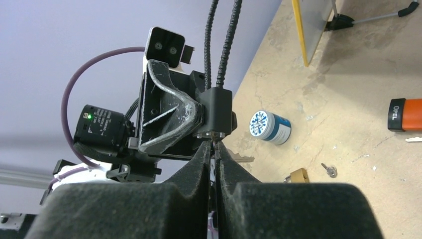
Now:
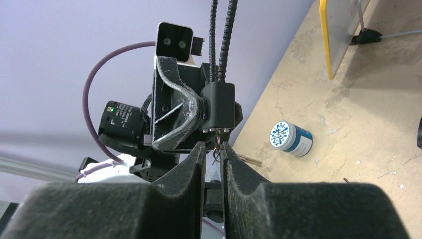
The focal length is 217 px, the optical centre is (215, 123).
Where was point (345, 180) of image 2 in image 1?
[322, 167]
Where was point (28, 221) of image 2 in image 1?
on the gripper
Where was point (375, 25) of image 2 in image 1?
[347, 10]
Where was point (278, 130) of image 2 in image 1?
[257, 119]
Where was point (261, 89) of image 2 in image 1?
[240, 78]
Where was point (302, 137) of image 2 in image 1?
[281, 125]
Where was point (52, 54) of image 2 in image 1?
[9, 47]
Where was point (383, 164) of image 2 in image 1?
[358, 147]
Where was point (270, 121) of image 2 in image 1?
[250, 110]
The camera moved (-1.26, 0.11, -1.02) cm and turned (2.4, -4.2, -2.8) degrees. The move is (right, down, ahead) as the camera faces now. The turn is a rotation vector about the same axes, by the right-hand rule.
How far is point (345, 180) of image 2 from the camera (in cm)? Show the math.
Same point in image 1: (322, 167)
Lens distortion: small
Without the rotation = (322, 167) rotated by (-2.4, 4.2, 2.8) degrees = (341, 184)
Shift in x = 341 - 345 = -4 px, too small to triangulate
Estimated depth ~ 38.4 cm
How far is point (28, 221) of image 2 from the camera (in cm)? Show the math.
Same point in image 1: it moves with the camera, so can't triangulate
Estimated depth ~ 3.1 cm
